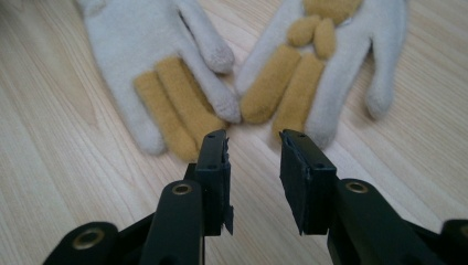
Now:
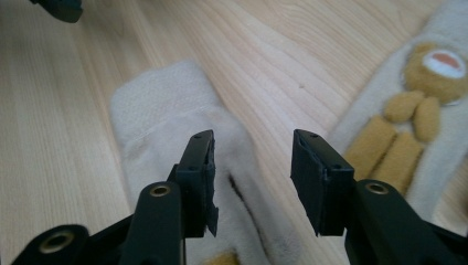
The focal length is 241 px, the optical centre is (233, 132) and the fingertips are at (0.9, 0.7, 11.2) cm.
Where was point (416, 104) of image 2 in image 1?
[314, 26]
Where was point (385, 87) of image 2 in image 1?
[287, 17]
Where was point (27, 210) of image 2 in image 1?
out of view
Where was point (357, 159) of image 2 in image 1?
[265, 82]
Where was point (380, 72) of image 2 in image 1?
[283, 6]
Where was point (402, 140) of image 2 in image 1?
[305, 60]
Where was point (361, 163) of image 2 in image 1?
[270, 86]
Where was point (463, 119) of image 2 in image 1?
[354, 34]
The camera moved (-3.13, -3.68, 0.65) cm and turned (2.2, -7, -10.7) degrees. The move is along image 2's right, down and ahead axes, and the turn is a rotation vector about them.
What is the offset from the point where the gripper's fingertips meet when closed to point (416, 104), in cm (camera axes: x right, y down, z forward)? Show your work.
Same point in image 1: (314, 26)
Lens distortion: small
Without the rotation = (314, 26) rotated by (-2.2, 7, 10.7) degrees = (365, 52)
Parallax in y = 52 − 104 = -52 px
Pixels from centre = 52 − 132 = -80 px
Depth = (focal length × move down − pixels from centre × move ahead) / parallax = (241 × (-3.68) − (-80) × 0.65) / (-52) = (-886.88 − (-52)) / (-52) = -834.88 / (-52) = 16.1 cm
Right of the camera ≈ 12.4 cm
Down from the camera ≈ -1.8 cm
From the fingertips = (right, down, depth) − fingertips = (12.4, -1.8, 16.1) − (0.9, 0.7, 11.2) = (11.5, -2.5, 4.9) cm
Between the fingers? no
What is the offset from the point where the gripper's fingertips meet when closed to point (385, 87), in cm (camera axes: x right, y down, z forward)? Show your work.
Same point in image 1: (287, 17)
Lens distortion: small
Without the rotation = (287, 17) rotated by (-2.2, 7, 10.7) degrees = (338, 39)
Parallax in y = 39 − 87 = -48 px
Pixels from centre = 39 − 132 = -93 px
Depth = (focal length × move down − pixels from centre × move ahead) / parallax = (241 × (-3.68) − (-93) × 0.65) / (-48) = (-886.88 − (-60.45)) / (-48) = -826.43 / (-48) = 17.2 cm
Right of the camera ≈ 11.0 cm
Down from the camera ≈ -3.2 cm
From the fingertips = (right, down, depth) − fingertips = (11.0, -3.2, 17.2) − (0.9, 0.7, 11.2) = (10.1, -3.9, 6.0) cm
Between the fingers? no
